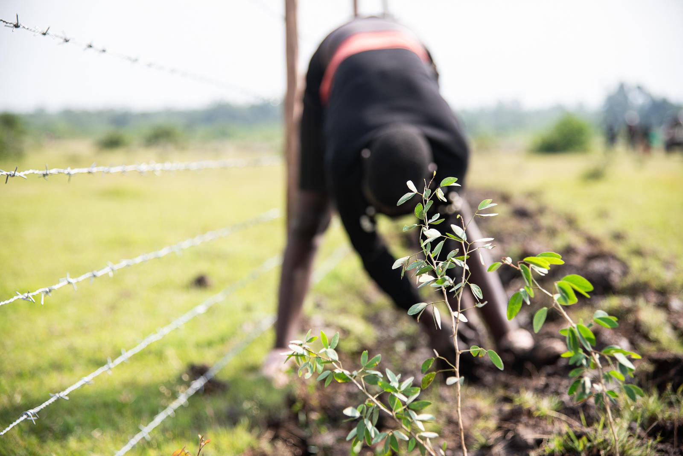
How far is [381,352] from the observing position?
8.27 ft

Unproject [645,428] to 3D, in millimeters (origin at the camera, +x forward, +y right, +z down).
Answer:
(1353, 952, 627)

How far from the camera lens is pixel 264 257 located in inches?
172

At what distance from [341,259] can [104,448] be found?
277cm

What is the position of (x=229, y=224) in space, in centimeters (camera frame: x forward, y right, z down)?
(599, -156, -5)

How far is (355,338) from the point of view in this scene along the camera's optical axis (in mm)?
2635

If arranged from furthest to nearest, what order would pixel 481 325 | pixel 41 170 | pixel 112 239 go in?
pixel 112 239 > pixel 481 325 > pixel 41 170

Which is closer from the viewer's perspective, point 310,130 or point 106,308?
point 310,130

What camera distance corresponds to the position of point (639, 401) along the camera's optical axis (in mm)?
1438

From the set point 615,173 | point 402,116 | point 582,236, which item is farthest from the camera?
point 615,173

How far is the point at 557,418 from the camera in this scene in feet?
4.99

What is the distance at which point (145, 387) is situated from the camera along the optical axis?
6.93ft

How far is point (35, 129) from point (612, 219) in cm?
5677

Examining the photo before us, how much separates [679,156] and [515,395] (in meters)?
12.5

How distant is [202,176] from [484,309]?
41.7ft

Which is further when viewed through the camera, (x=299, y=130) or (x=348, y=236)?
(x=299, y=130)

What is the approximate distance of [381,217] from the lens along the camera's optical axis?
530 cm

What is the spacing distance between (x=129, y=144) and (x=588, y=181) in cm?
4043

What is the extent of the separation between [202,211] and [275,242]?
8.35 ft

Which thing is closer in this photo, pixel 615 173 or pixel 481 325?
pixel 481 325

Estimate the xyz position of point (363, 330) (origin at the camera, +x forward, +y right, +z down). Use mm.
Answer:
(2719, 141, 647)

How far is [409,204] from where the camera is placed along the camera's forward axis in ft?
5.11

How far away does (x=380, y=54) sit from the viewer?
1.75 meters
